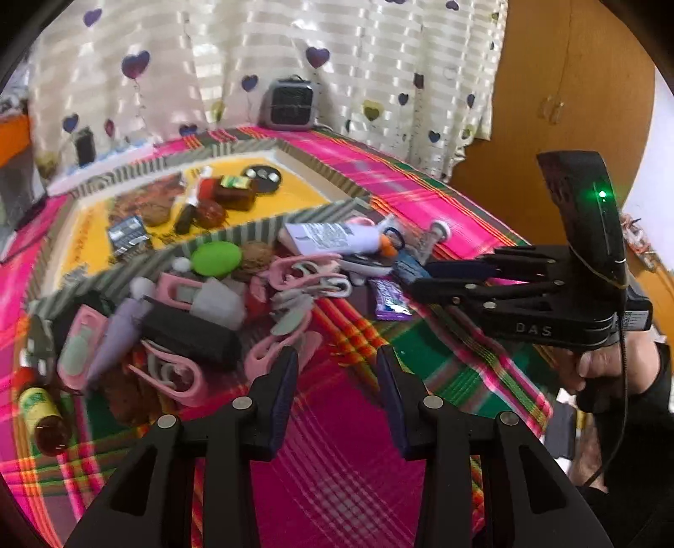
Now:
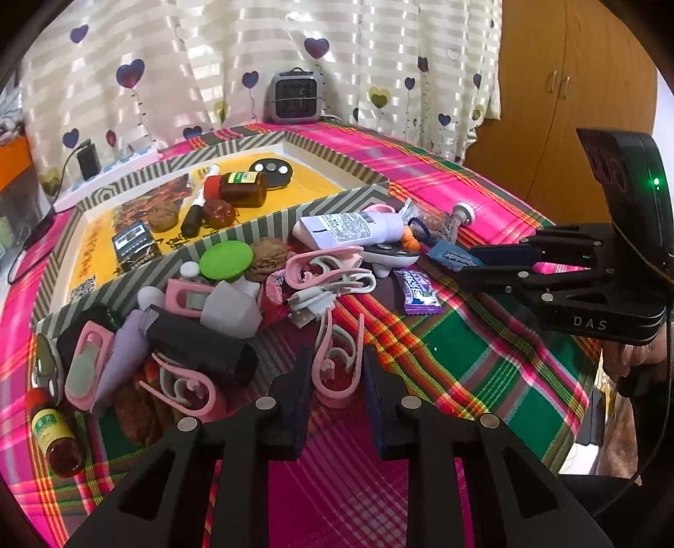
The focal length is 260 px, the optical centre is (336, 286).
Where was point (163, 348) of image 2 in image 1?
[153, 335]
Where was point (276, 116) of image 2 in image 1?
[271, 121]
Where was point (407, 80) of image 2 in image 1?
[401, 96]
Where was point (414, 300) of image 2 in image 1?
[385, 307]
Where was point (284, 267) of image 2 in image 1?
[268, 269]
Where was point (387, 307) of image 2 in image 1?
[360, 311]
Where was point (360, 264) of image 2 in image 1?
[338, 271]
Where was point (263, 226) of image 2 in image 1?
[251, 230]
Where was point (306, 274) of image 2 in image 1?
[288, 277]
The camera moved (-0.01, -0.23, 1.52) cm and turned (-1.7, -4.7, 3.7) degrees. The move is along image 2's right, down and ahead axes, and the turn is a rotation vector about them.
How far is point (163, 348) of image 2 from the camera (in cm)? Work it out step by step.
Same point in image 1: (153, 335)
Lens distortion: too large to triangulate
Estimated depth ~ 10.9 cm
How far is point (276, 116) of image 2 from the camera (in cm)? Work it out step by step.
Same point in image 1: (271, 121)
Lens distortion: too large to triangulate
Estimated depth ~ 48.9 cm
